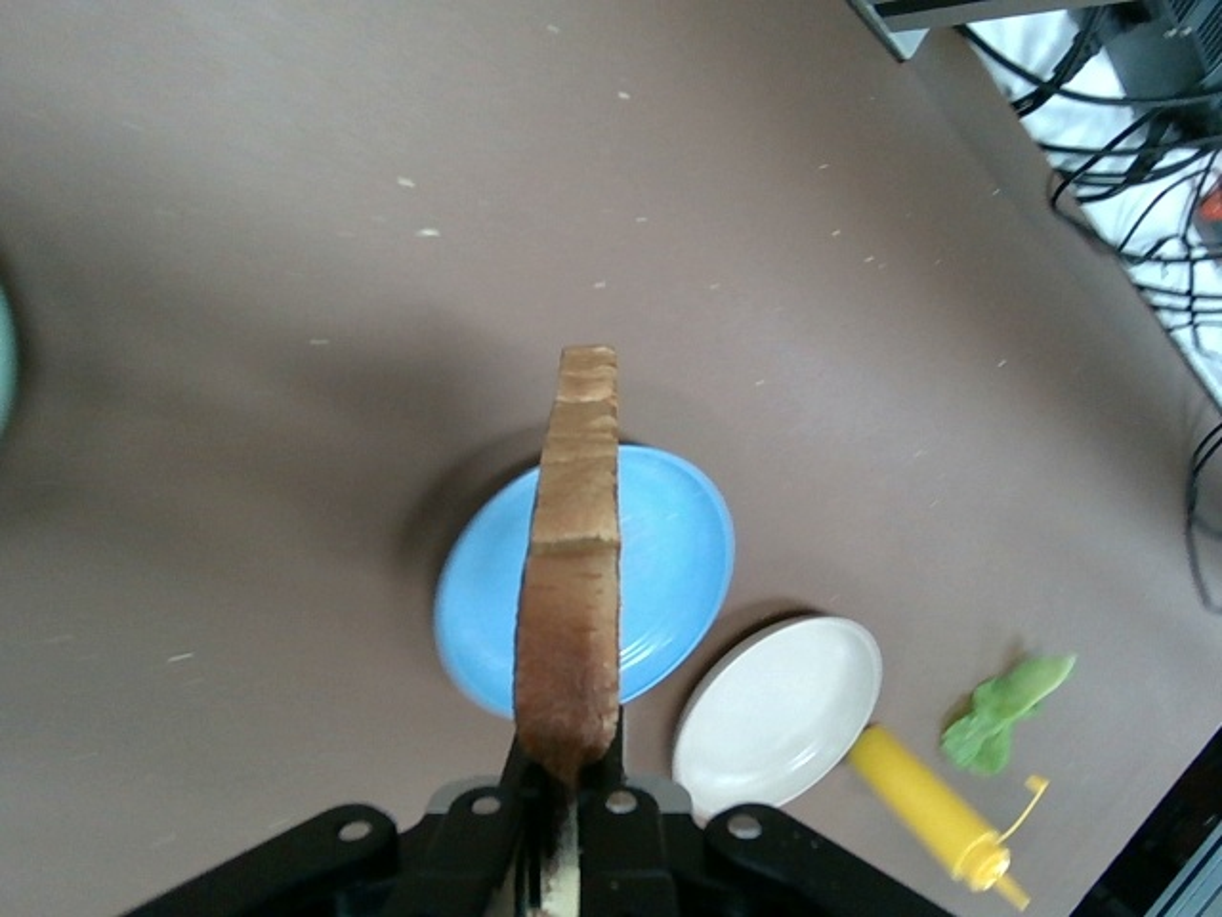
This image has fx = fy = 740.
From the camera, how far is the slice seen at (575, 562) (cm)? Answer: 13.2 centimetres
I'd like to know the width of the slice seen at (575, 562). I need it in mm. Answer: 17 millimetres
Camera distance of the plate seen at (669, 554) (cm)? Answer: 50.3 centimetres
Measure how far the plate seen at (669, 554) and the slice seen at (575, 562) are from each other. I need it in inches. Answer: 14.8 inches
